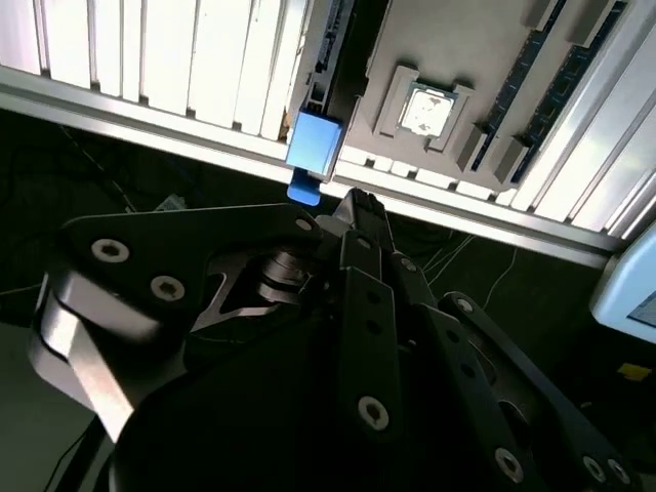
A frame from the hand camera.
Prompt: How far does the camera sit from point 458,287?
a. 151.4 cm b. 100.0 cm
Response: a

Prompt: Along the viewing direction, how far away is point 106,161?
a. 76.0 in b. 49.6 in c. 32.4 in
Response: b

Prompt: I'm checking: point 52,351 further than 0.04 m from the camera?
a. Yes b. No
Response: a

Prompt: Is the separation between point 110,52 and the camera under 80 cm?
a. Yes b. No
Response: a

